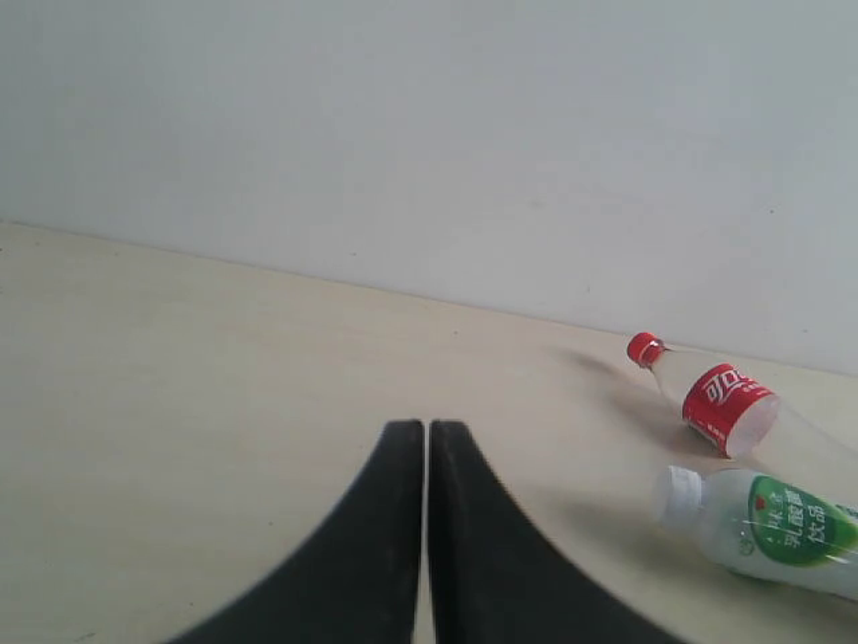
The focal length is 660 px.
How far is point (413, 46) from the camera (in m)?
0.59
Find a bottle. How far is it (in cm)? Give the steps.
Position in the image: (755, 523)
Edge pixels: (749, 574), (771, 478)
Size in the image = sqrt((771 - 749)^2 + (574 - 478)^2) = 98 px
Physical size ≈ 5.7 cm
Distance = focal length * physical size / size in the image = 660 * 5.7 / 98 = 38.4 cm
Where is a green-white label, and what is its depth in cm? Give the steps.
Position in the image: (799, 530)
Edge pixels: (785, 563), (811, 495)
Size in the image = sqrt((811 - 785)^2 + (563 - 495)^2) = 73 px
Physical size ≈ 4.2 cm
Distance = focal length * physical size / size in the image = 660 * 4.2 / 73 = 38.0 cm
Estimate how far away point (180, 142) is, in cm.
62.4
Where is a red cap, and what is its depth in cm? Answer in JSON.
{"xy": [645, 348], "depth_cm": 61.5}
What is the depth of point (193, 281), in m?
0.64
